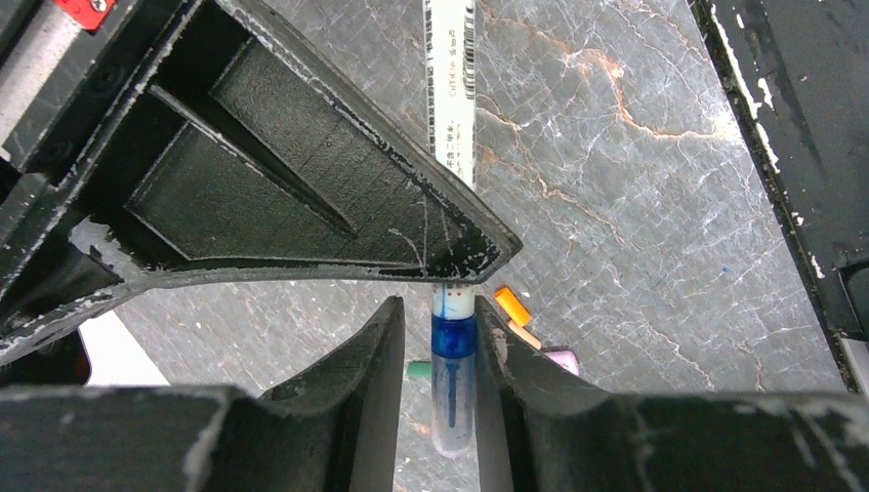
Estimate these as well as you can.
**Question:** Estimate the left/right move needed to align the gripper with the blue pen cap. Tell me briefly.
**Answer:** Should be 5 mm right.

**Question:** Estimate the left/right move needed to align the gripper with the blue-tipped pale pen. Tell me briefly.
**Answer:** Should be 4 mm right.

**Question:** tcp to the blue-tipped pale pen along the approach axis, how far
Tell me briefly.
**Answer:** 11 mm ahead.

